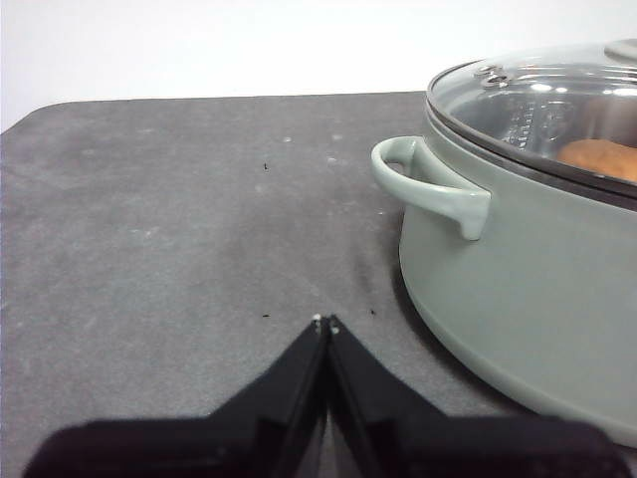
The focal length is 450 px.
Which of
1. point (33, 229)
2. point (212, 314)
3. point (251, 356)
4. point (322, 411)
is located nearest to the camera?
point (322, 411)

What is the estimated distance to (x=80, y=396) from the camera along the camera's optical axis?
0.25m

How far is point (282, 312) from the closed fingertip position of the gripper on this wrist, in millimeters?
180

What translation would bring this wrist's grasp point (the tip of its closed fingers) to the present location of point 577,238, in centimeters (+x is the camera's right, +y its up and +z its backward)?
(9.7, 2.7, -4.2)

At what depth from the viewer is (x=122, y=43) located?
2.223 ft

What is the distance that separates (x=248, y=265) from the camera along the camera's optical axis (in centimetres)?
35.3

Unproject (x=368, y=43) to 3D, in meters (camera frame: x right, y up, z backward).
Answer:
(0.066, 0.307, -0.708)

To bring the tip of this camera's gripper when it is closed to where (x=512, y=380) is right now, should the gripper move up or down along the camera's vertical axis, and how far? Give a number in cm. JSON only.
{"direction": "down", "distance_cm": 4.1}

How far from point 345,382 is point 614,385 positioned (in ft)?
0.51

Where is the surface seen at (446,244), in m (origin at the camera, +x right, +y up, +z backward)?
(0.061, -0.002, -0.228)

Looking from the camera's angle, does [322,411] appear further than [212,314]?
No

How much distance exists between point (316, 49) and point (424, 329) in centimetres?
54.9

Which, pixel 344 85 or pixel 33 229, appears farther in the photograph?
pixel 344 85

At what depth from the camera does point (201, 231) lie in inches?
15.55

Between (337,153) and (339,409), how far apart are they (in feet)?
1.51

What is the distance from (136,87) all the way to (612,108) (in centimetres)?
65.2

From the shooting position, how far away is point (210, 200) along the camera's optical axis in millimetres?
440

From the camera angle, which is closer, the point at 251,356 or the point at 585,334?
the point at 585,334

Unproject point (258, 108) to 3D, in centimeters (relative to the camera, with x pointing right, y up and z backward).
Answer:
(-10.2, 19.8, -68.1)

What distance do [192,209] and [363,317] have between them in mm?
211

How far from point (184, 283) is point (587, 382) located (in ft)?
0.85

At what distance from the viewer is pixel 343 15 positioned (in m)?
0.69

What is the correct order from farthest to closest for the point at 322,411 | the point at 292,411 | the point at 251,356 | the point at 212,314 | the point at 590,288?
the point at 212,314 > the point at 251,356 > the point at 590,288 > the point at 322,411 > the point at 292,411

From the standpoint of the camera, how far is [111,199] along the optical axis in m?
0.44

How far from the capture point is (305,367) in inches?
3.82

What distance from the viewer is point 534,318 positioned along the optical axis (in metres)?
0.20

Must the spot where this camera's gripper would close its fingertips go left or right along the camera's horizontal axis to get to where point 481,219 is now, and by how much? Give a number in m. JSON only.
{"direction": "right", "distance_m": 0.069}
